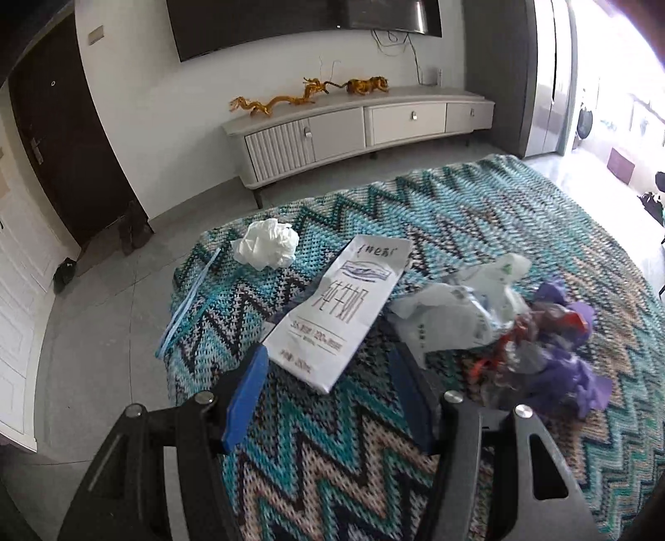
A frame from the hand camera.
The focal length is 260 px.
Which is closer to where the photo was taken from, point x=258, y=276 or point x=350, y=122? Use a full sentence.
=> Of point x=258, y=276 and point x=350, y=122, nearest the camera position is point x=258, y=276.
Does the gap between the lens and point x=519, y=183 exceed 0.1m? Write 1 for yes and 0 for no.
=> 1
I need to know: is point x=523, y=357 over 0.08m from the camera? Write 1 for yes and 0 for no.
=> 1
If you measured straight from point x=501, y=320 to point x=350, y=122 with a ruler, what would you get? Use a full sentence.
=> The segment joining point x=501, y=320 and point x=350, y=122 has a length of 1.189m.
